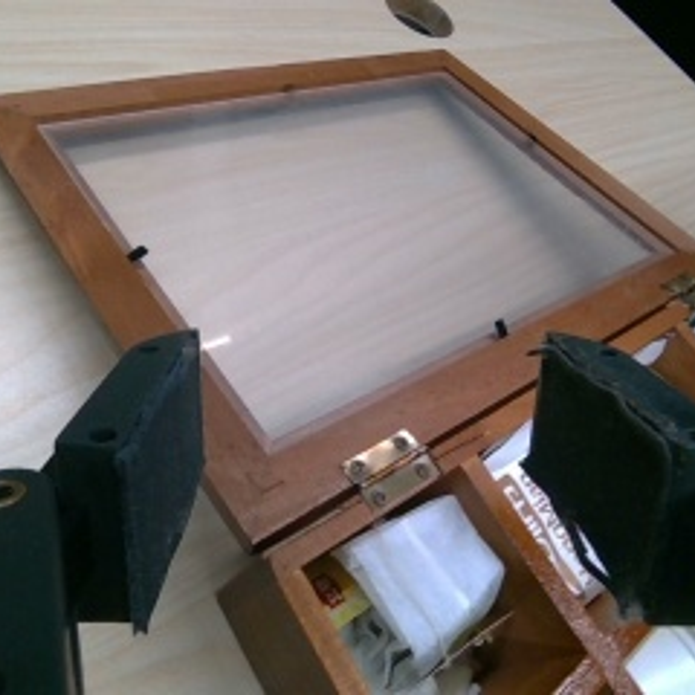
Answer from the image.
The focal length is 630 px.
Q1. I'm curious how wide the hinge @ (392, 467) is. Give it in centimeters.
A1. It's about 1.4 cm across.

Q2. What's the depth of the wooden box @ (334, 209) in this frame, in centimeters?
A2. Approximately 28.4 cm.

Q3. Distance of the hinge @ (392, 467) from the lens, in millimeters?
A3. I'd say 166 mm.

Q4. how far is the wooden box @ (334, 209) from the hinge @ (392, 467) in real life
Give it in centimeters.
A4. Somewhere around 15.1 cm.

